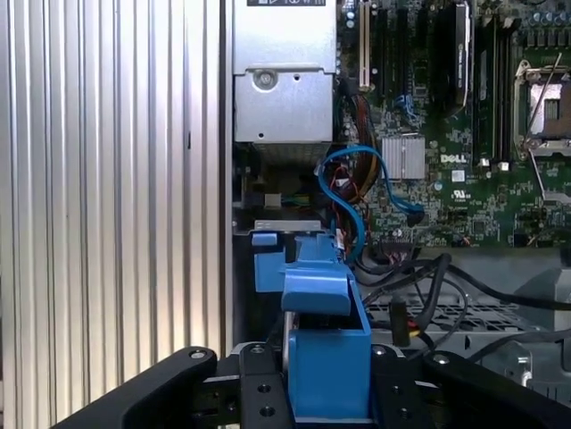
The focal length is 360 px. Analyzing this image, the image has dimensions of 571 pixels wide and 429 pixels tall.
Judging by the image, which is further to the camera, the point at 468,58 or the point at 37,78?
the point at 37,78

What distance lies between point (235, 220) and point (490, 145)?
0.862 ft

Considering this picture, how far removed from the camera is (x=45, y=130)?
0.387 metres

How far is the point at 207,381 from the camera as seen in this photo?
104 mm

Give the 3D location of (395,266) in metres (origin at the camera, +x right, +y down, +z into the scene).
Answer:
(0.113, 0.049, 0.361)

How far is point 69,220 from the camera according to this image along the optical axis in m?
0.390

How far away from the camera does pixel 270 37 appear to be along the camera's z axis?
0.221 meters

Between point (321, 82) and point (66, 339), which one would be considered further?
point (66, 339)

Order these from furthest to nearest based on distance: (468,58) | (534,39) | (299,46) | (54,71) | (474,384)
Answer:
(54,71) > (534,39) > (468,58) > (299,46) > (474,384)

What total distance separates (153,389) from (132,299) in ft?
1.087

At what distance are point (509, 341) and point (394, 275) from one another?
0.421 ft

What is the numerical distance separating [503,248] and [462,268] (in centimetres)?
4.9

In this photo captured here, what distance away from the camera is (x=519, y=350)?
0.237 m

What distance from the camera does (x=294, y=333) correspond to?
106 mm

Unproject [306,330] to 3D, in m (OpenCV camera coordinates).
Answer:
(0.006, 0.033, 0.106)

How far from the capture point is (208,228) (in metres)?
0.392

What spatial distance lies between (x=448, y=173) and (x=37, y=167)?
1.458ft

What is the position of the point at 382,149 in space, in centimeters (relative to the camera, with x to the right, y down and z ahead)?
(9.8, -7.0, 35.6)

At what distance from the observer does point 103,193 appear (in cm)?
38.7

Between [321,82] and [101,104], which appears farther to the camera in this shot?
[101,104]

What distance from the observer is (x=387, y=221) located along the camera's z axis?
1.202 ft

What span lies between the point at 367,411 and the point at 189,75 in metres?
0.382

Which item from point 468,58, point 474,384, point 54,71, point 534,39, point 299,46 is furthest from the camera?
point 54,71
